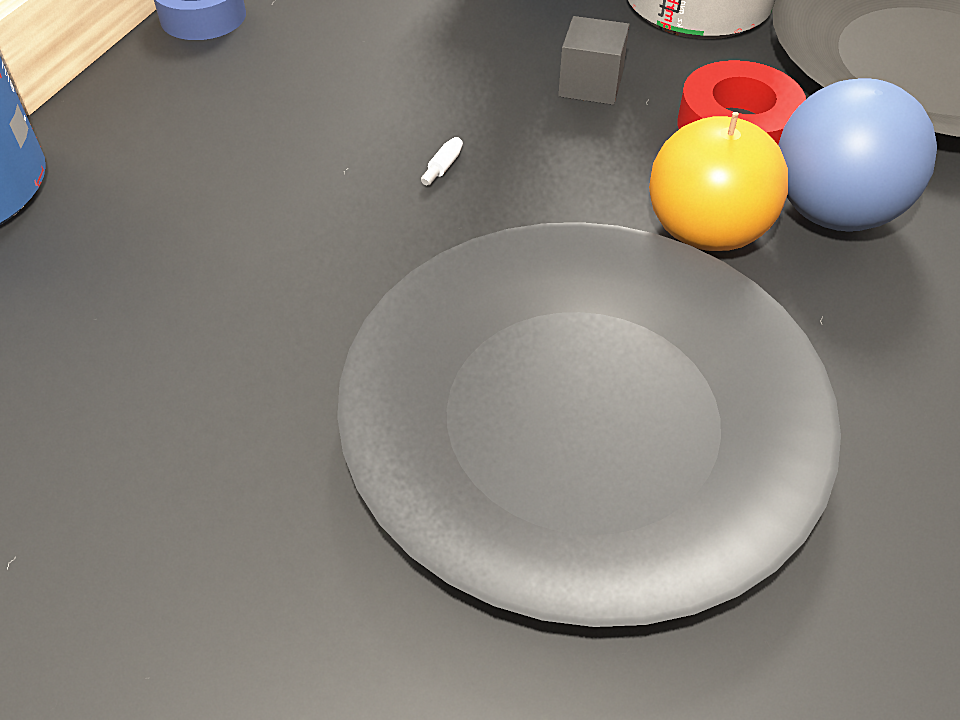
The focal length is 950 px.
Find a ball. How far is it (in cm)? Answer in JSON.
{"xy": [857, 154], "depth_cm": 39.3}
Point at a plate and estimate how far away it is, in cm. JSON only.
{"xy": [589, 424], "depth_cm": 36.7}
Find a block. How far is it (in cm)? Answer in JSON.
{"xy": [593, 60], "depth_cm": 48.6}
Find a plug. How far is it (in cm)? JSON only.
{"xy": [442, 160], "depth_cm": 46.1}
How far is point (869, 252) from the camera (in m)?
0.433
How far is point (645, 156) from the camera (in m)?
0.476
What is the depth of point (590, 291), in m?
0.406
